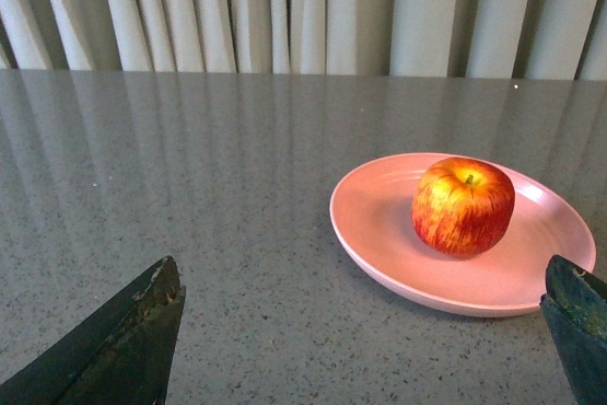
| the plate at (382, 242) lateral side relative to the gripper | Right. |
| the plate at (382, 242) forward offset from the fingertips along the gripper's axis | 19cm. |
| gap fingertips the apple at (464, 207) | 21cm. |
